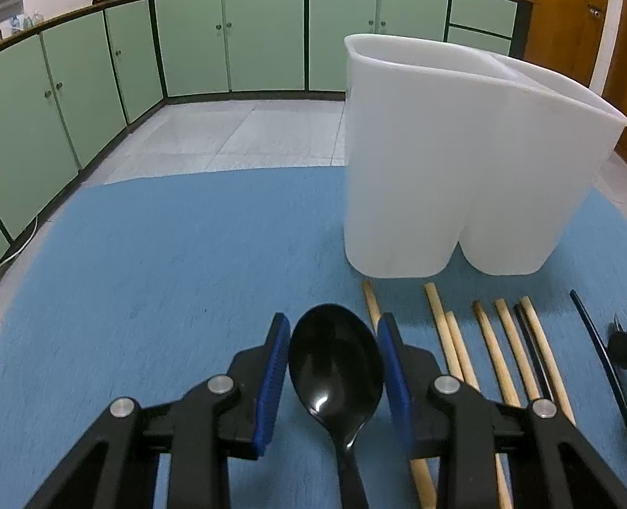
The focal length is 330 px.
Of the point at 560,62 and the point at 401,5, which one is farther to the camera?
the point at 560,62

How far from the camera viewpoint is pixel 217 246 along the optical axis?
214 millimetres

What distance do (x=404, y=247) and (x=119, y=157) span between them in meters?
1.644

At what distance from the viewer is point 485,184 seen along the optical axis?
141 mm

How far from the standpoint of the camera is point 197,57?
1.621 m

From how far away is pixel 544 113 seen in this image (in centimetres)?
10.4

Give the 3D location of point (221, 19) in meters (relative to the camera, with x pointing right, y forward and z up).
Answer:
(-0.532, 1.441, 1.288)

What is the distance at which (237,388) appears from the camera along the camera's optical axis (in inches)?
3.07

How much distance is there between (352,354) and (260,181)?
0.192 m

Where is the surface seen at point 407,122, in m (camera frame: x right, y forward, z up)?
(0.035, 0.115, 0.050)

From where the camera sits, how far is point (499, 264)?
0.602ft

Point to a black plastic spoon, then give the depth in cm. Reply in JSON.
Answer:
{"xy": [335, 375], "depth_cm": 10.2}

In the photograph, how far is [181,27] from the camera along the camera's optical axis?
1480 millimetres

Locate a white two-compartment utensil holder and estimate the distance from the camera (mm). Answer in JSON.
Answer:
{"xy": [461, 171], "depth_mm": 131}

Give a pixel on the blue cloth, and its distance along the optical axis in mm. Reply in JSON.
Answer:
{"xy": [160, 267], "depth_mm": 201}

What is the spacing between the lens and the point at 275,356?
9.4cm

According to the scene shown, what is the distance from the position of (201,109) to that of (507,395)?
1.992 metres

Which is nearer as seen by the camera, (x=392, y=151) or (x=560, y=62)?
(x=392, y=151)

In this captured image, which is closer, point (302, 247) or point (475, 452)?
point (475, 452)

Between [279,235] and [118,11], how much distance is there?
6.024ft
